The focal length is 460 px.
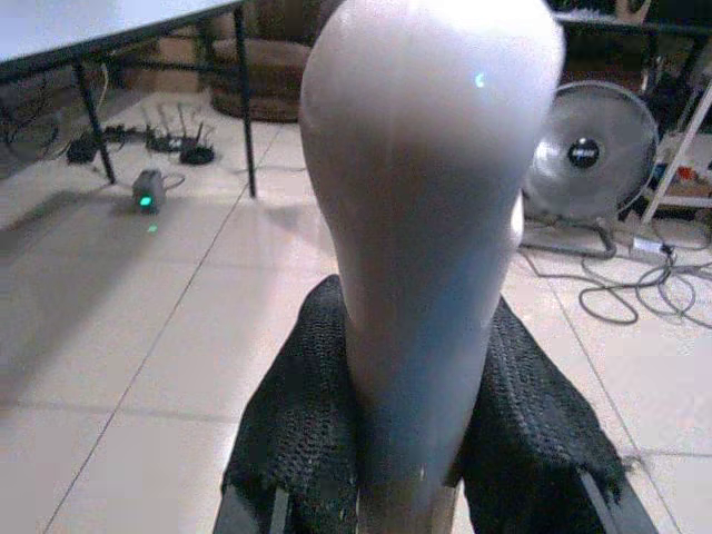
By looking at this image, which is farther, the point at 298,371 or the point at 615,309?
the point at 615,309

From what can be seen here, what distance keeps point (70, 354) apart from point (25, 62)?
2.150ft

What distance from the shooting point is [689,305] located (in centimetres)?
123.9

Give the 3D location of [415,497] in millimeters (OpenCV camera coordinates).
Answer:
(8, 34, 68)

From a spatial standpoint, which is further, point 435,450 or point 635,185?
point 635,185

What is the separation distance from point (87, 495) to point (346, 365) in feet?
2.976

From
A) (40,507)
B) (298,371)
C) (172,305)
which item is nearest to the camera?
(298,371)

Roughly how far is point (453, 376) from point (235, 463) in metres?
0.029

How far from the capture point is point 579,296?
1.242 metres

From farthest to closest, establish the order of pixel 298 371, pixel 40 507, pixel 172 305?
pixel 172 305, pixel 40 507, pixel 298 371

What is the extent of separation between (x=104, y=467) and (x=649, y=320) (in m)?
1.282

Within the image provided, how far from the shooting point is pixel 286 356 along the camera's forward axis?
68mm

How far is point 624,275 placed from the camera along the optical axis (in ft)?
4.373

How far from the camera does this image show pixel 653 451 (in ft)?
2.890

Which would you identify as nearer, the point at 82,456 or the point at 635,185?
the point at 82,456

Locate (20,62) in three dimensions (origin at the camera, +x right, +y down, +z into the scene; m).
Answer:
(-0.393, -0.240, 0.525)

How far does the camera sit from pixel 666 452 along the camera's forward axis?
88.1cm

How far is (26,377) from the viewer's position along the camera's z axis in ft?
3.021

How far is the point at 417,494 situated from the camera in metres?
0.068

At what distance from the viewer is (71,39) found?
2.006ft

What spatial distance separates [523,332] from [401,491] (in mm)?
31

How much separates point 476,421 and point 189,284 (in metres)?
1.204

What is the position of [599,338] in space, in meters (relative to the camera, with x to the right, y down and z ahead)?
(0.591, 0.172, 1.114)
